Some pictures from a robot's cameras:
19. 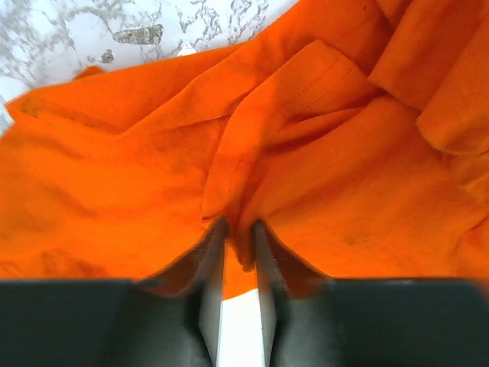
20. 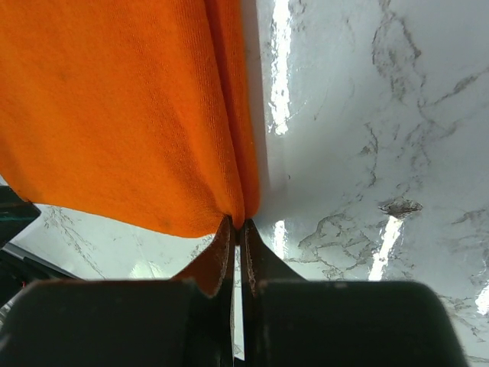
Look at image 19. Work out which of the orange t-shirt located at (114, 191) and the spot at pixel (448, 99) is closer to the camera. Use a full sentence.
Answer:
Checking the orange t-shirt located at (114, 191) against the spot at pixel (448, 99), the one with less depth is the spot at pixel (448, 99).
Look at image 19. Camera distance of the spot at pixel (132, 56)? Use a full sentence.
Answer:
Relative to the camera, the spot at pixel (132, 56) sits at a depth of 15.3 centimeters.
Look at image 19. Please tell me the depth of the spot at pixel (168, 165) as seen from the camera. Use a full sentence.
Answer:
The scene depth at the spot at pixel (168, 165) is 14.8 centimeters.
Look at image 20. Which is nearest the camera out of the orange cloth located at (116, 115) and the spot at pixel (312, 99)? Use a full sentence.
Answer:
Weighing the orange cloth located at (116, 115) against the spot at pixel (312, 99) for camera distance, the nearer is the spot at pixel (312, 99).
